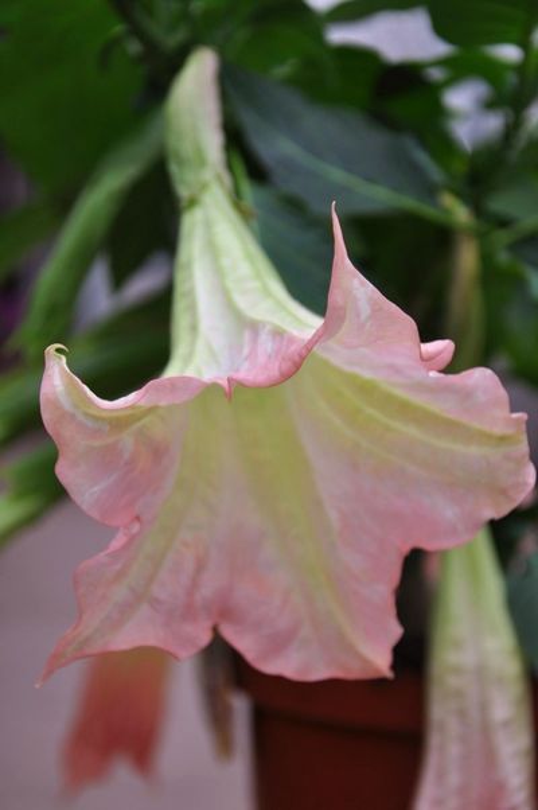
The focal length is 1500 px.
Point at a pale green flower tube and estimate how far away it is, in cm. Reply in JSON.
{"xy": [475, 693], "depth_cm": 64.1}
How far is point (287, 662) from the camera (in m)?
0.538
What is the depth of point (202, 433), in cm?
55.4
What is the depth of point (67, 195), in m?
0.823
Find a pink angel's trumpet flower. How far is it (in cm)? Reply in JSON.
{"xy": [273, 454], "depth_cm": 56.1}
